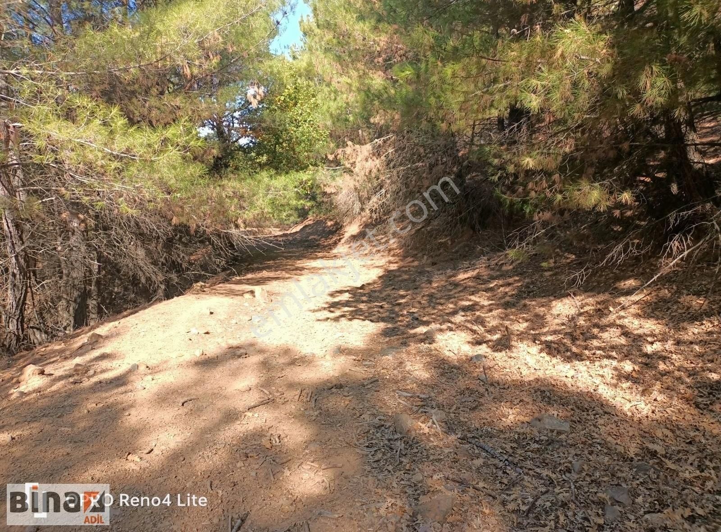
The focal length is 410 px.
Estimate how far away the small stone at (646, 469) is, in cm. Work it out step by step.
Opposite edges: (635, 470), (661, 470)
True size ≈ 15.1 cm
Size in pixels = 661 − 635 = 26 px
Distance = focal length × true size / size in pixels = 410 × 15.1 / 26 = 238.1 cm
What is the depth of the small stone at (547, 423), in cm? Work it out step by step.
Opposite edges: (530, 420), (569, 425)
True size ≈ 28.1 cm
Size in pixels = √((569 − 530)² + (425 − 420)²) = 39 px
Distance = focal length × true size / size in pixels = 410 × 28.1 / 39 = 295.4 cm
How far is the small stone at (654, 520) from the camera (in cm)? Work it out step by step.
Opposite edges: (643, 519), (666, 519)
True size ≈ 11.9 cm
Size in pixels = 666 − 643 = 23 px
Distance = focal length × true size / size in pixels = 410 × 11.9 / 23 = 212.1 cm
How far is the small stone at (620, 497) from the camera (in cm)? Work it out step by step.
Opposite edges: (605, 490), (632, 501)
True size ≈ 16.1 cm
Size in pixels = √((632 − 605)² + (501 − 490)²) = 29 px
Distance = focal length × true size / size in pixels = 410 × 16.1 / 29 = 227.6 cm
